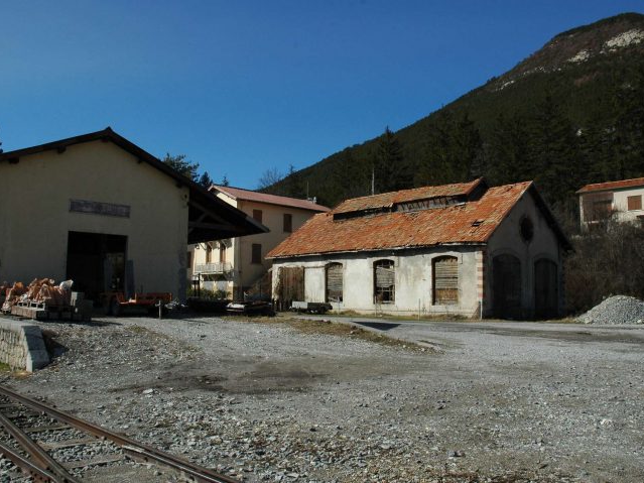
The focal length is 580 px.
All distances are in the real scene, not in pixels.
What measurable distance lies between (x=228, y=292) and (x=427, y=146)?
3042 cm

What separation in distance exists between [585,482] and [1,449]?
531 centimetres

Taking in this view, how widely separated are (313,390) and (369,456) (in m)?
3.15

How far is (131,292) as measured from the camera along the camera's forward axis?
19954 millimetres

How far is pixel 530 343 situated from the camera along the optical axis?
14735mm

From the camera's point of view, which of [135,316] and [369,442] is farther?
[135,316]

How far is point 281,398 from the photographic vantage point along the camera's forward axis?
8021 millimetres

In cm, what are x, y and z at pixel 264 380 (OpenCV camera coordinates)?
(-93, 225, 936)

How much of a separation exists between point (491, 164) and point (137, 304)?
4437 cm

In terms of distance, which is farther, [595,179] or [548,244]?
[595,179]

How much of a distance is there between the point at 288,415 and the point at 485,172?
51.5 metres

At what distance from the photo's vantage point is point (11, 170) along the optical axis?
18.9 m

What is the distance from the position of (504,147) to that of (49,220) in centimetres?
4476

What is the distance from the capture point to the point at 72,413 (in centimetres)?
730

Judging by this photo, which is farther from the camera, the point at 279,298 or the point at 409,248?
the point at 279,298

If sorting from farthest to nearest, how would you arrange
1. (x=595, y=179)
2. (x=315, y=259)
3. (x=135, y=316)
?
(x=595, y=179)
(x=315, y=259)
(x=135, y=316)

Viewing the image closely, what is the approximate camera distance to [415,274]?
27.6 meters

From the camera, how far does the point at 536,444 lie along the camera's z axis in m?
5.79

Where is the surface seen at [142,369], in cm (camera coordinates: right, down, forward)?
(-325, 232, 1044)

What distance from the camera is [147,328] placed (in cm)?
1501

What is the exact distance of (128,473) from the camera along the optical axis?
500cm

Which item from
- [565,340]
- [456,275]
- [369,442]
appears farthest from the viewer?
[456,275]

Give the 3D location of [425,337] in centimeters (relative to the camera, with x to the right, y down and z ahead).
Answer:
(274, 253, 1542)
